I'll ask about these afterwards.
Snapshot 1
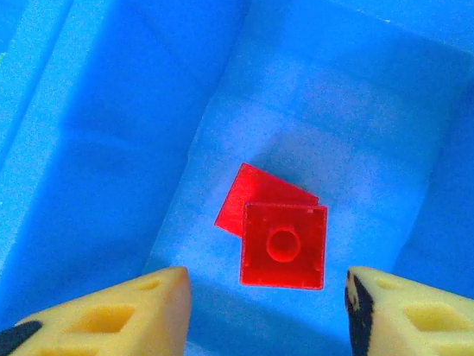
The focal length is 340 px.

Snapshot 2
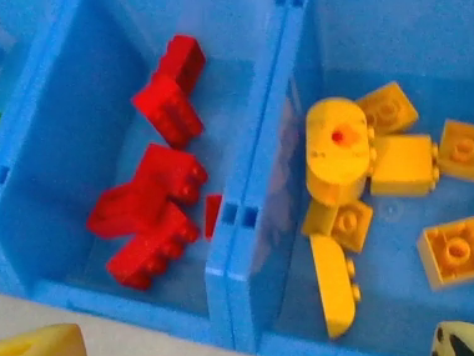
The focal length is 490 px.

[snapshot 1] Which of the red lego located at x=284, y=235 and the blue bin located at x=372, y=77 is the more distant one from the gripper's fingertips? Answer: blue bin
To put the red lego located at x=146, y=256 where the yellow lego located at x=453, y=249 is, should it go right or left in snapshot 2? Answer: right
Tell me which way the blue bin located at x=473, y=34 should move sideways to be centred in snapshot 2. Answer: left
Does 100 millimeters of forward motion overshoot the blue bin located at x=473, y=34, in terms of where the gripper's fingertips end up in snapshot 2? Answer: no
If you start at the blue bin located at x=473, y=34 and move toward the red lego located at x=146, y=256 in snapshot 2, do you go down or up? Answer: down
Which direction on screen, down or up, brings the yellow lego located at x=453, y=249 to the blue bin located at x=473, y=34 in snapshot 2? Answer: up
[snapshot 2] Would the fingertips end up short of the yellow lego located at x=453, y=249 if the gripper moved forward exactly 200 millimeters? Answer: no
